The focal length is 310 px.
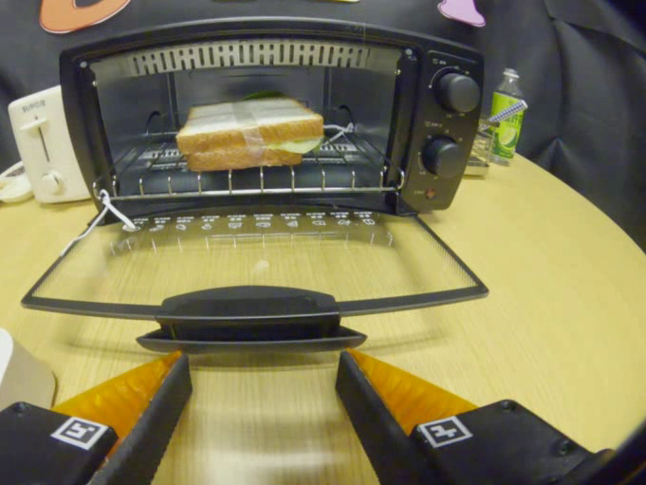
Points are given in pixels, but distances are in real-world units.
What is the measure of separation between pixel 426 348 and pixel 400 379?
49mm

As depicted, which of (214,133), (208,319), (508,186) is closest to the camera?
(208,319)

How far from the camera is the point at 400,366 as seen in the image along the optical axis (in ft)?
0.480

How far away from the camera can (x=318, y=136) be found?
0.188 m

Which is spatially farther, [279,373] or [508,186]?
[508,186]

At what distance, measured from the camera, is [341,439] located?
11.2 cm

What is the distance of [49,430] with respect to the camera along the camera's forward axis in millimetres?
43

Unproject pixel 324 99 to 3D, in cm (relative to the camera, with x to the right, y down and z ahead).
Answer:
(1.0, -21.1, 36.4)

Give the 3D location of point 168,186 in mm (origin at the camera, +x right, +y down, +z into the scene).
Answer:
(-125, -54, 229)

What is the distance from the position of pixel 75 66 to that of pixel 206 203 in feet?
0.550

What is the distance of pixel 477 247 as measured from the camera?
25.1 cm

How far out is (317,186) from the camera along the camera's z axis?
0.851 ft

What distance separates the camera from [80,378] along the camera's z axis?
11.0 cm

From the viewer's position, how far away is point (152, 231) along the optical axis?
224 mm

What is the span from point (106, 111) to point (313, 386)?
25.0cm

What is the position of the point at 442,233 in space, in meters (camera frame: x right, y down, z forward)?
(0.108, -0.010, 0.265)

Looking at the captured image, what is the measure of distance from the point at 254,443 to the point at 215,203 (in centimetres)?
20.6

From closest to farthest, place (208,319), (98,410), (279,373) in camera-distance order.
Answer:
(98,410)
(208,319)
(279,373)

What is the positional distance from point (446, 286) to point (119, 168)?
0.268m

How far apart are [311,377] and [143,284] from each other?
12.3 cm

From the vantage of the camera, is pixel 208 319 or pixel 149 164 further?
pixel 149 164

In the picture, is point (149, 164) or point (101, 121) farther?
point (149, 164)

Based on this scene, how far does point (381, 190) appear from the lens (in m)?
0.254
